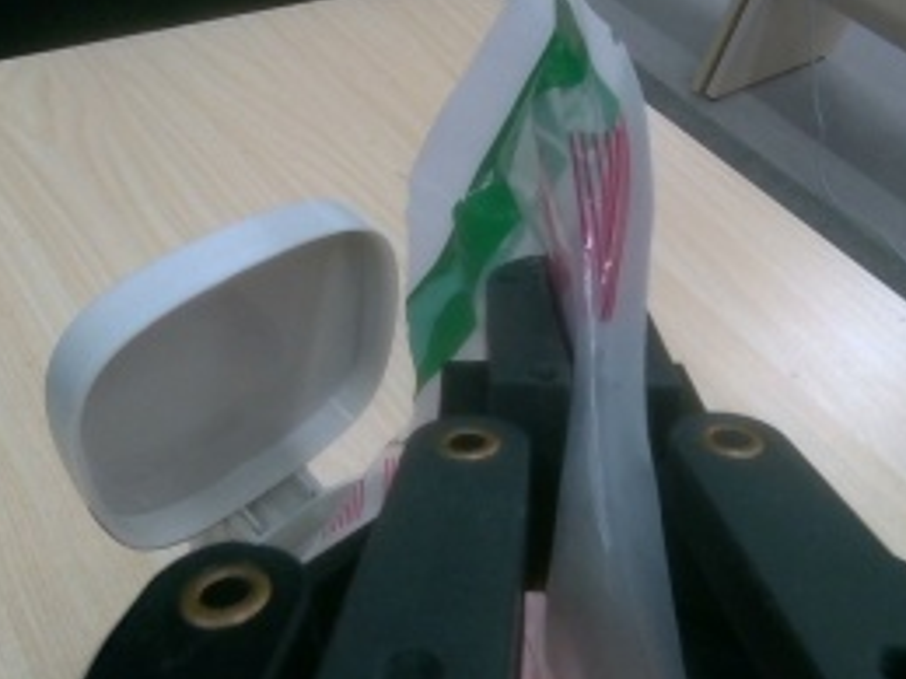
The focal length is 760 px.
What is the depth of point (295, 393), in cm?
18.3
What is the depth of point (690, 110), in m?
1.87
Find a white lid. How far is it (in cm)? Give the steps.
Position in the image: (218, 365)
Edges: (67, 463), (394, 267)
Size in pixels = sqrt((394 - 67)^2 + (463 - 267)^2) = 381 px
Actual size: about 7.4 cm
Distance from the camera = focal length * actual size / size in pixels = 760 * 7.4 / 381 = 14.8 cm
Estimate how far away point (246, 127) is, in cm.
43.6
